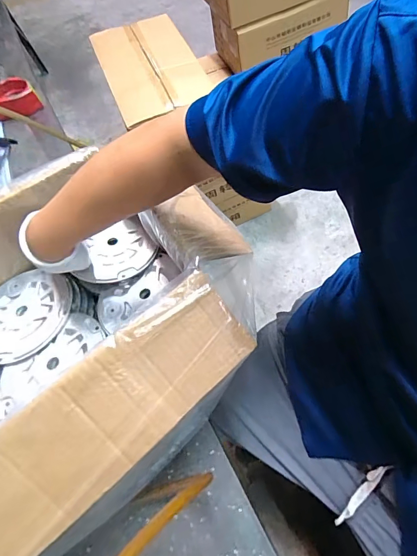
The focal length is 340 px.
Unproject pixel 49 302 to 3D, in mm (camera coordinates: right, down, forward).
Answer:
(-225, 20, 582)

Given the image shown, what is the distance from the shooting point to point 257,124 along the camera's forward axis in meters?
0.241

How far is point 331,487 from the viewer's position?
0.514 m

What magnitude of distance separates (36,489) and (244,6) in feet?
3.513

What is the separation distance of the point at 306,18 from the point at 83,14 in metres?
1.974

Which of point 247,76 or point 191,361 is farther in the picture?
point 191,361

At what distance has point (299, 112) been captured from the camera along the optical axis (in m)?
0.212

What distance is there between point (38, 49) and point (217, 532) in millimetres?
2402

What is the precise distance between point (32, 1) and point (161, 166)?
2.627m

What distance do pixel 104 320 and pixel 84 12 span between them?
257.2 centimetres

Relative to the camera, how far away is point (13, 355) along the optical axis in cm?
56.2

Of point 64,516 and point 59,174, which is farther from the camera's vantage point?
point 59,174

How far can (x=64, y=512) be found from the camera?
43.0 centimetres

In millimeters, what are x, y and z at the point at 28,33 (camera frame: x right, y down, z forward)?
(-1096, -1534, 2049)

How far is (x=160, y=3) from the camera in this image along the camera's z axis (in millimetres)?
2011

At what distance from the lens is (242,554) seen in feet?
1.707

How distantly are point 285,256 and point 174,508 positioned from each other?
106.2 cm

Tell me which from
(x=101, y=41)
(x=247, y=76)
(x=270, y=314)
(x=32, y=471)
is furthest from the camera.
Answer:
(x=270, y=314)

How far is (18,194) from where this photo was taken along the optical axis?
0.501 metres

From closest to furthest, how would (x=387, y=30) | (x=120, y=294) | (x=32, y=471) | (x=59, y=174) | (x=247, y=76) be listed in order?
(x=387, y=30) → (x=247, y=76) → (x=32, y=471) → (x=59, y=174) → (x=120, y=294)

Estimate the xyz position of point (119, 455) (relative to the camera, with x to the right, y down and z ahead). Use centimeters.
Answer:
(-8.3, 17.1, 43.5)

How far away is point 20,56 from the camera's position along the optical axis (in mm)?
1490
